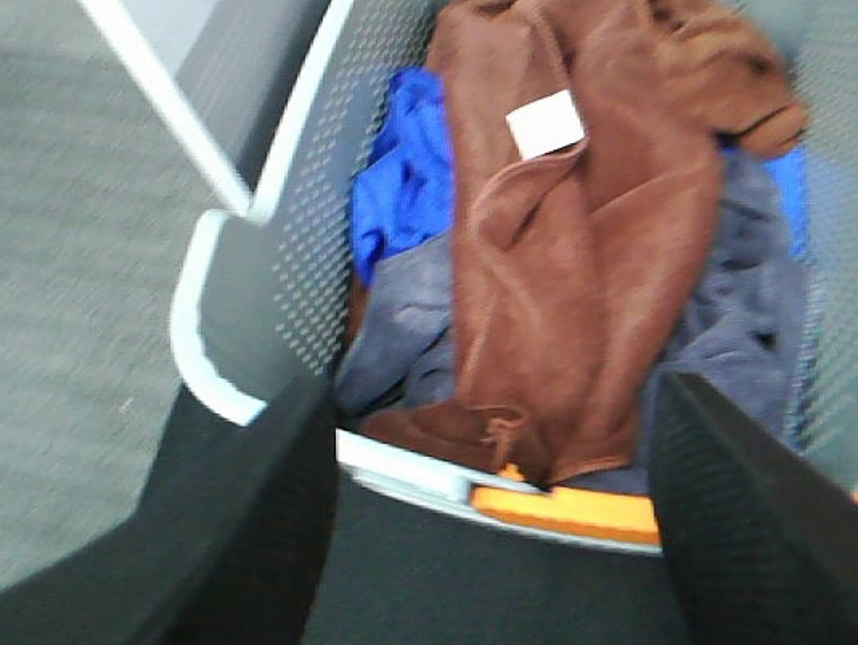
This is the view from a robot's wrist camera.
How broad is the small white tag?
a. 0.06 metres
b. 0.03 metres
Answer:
b
